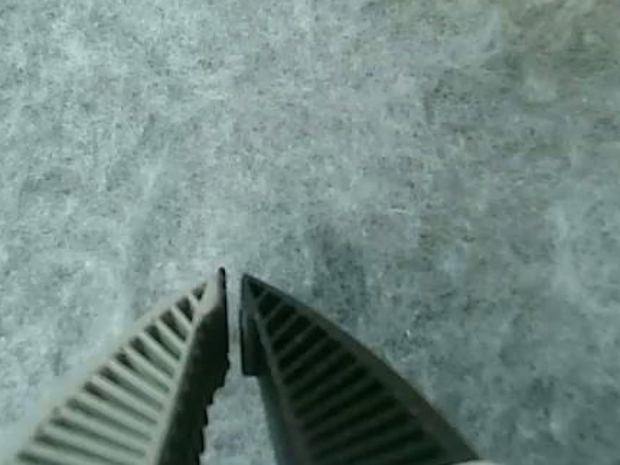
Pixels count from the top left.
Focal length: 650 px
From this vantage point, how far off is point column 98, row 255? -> approx. 15.6 centimeters
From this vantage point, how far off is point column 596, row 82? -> approx. 15.8 centimeters
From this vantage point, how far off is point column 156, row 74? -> approx. 16.5 centimeters
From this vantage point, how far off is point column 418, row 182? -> approx. 15.6 centimeters
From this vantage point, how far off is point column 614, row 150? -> approx. 15.5 centimeters
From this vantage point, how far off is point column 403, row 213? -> approx. 15.4 centimeters
